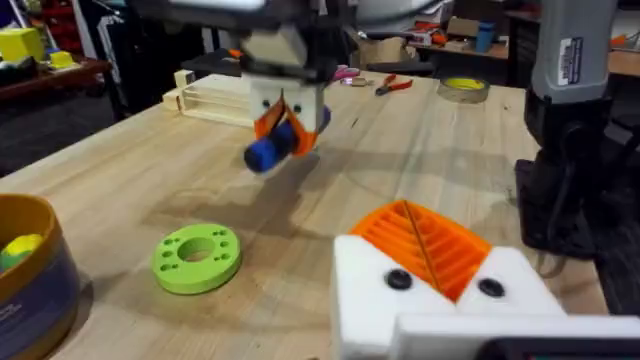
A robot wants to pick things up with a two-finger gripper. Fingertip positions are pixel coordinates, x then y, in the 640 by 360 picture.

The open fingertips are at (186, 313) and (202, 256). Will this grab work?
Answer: Yes

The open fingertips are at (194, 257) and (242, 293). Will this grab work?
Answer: Yes

